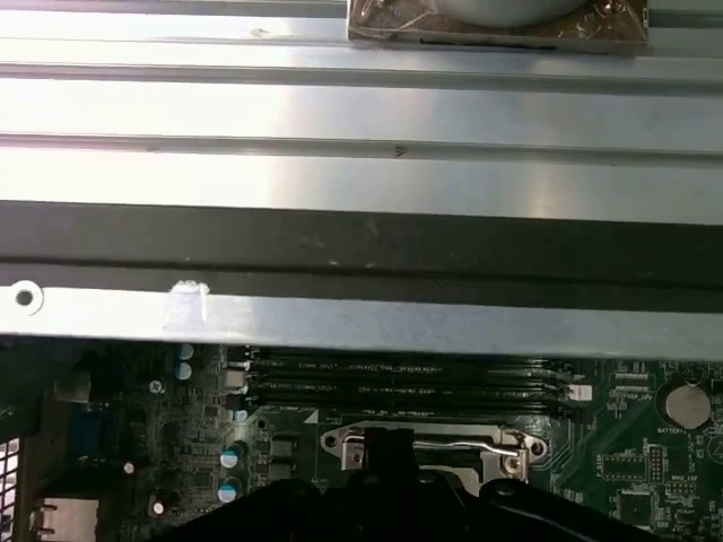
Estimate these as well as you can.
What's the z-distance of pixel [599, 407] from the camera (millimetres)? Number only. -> 205
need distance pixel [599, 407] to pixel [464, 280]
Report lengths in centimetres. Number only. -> 18.4
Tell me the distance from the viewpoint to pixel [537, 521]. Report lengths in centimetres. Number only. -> 9.3
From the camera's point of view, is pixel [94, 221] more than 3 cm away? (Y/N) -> Y
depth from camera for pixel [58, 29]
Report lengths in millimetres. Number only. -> 245
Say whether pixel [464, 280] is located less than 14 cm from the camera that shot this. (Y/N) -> Y
